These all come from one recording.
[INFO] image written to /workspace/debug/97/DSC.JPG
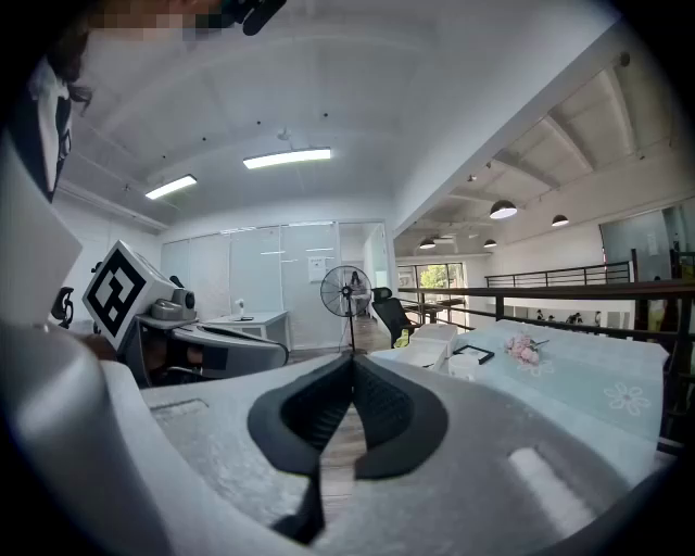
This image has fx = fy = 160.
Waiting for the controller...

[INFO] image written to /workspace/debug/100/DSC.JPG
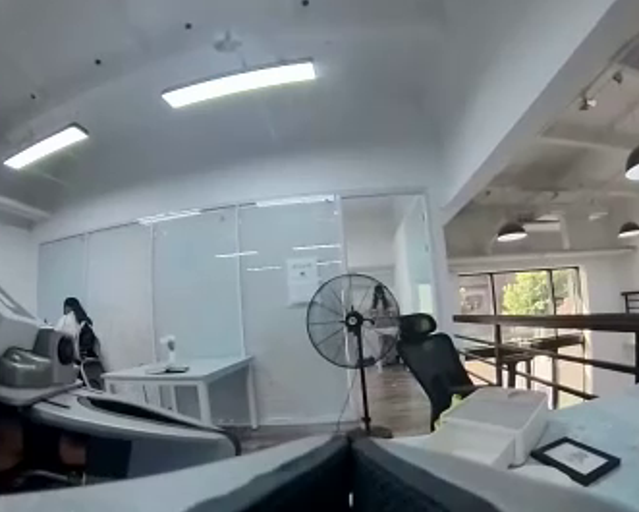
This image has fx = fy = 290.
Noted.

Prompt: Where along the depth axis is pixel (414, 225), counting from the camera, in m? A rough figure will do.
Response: 3.2

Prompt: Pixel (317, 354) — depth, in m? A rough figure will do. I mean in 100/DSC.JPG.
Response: 2.9

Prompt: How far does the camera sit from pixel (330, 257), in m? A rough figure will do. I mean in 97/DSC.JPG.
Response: 3.0

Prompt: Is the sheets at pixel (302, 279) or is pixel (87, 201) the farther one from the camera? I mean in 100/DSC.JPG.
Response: pixel (87, 201)

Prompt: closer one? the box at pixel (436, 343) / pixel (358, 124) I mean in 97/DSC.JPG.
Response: box at pixel (436, 343)

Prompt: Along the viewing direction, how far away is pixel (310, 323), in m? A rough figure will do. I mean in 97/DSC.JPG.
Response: 2.9

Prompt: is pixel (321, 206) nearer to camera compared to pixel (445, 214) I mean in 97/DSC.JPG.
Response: Yep

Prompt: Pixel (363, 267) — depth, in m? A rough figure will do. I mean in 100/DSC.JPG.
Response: 3.3

